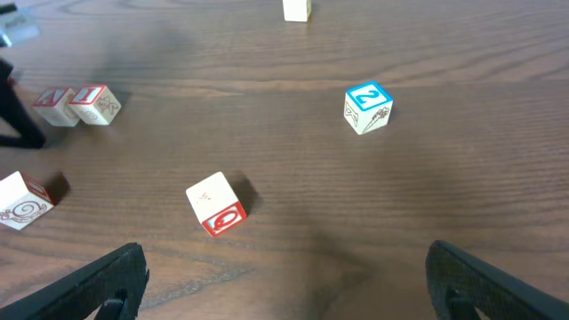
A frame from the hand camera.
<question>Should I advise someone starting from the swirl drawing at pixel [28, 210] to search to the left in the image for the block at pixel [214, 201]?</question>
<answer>no</answer>
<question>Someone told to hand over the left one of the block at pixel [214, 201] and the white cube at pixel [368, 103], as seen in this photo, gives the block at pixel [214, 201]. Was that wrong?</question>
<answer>no</answer>
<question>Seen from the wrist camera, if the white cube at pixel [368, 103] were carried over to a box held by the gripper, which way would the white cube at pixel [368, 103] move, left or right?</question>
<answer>left</answer>
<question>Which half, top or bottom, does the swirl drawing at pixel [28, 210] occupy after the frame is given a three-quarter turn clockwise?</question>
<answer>bottom</answer>
